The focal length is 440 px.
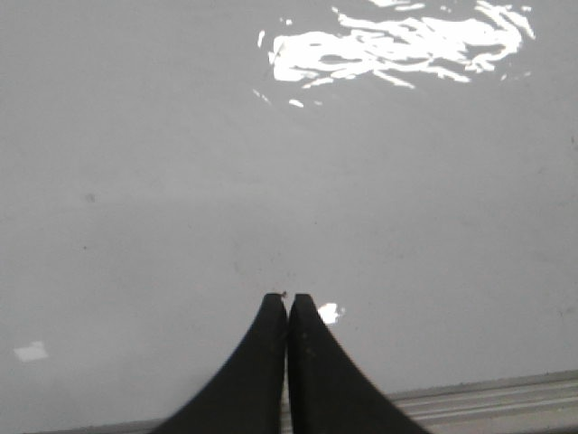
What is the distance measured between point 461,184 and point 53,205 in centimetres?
16.3

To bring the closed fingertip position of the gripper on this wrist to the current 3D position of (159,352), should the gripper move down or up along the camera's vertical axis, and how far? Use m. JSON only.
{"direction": "down", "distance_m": 0.025}

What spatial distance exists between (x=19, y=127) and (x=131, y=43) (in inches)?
2.23

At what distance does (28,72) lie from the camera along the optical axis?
0.186 meters

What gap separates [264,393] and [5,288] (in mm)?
149

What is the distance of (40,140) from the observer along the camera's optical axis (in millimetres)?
183

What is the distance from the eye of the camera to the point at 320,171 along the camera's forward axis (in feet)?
0.592

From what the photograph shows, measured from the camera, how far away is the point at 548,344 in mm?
170

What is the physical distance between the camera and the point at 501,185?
7.04 inches

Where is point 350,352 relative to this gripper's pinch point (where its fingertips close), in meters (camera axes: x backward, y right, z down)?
(-0.055, 0.024, 0.025)

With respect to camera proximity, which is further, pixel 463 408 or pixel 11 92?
pixel 11 92

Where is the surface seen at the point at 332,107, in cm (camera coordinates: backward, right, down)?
(-18.4, 1.8, -3.8)

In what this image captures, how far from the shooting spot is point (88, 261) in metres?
0.176

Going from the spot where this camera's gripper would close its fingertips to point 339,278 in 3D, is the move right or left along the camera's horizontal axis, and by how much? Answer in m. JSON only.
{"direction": "right", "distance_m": 0.020}

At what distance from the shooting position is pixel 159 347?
0.563 ft

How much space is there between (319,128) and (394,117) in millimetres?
31

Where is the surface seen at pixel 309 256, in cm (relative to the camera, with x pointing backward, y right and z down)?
(-17.6, 0.8, 2.3)

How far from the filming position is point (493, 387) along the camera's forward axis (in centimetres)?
16.8

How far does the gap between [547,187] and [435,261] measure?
0.177 feet

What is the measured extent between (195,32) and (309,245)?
0.331ft

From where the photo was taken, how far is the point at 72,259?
0.176 m

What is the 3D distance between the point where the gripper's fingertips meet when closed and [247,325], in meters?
0.061

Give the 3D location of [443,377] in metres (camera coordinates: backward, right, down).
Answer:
(-0.169, 0.058, 0.067)
